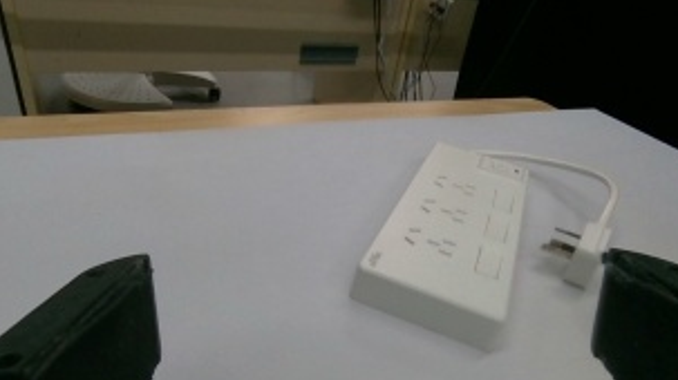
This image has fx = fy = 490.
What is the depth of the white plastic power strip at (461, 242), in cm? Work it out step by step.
Actual size: about 8.3 cm
Edge pixels: (389, 215), (513, 262)
Size in pixels = sqrt((513 - 389)^2 + (262 - 215)^2) = 133 px
Distance from the camera = focal length * actual size / size in pixels = 490 * 8.3 / 133 = 30.6 cm
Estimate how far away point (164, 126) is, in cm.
48.5
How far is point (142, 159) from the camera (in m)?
0.386
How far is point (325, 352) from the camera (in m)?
0.253
